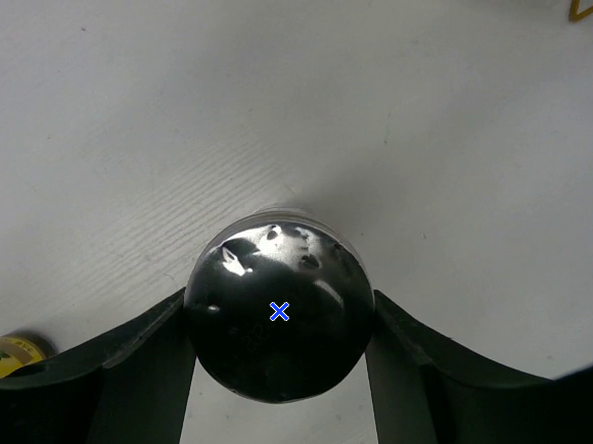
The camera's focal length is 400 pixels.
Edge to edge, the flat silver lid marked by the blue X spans 56 mm.
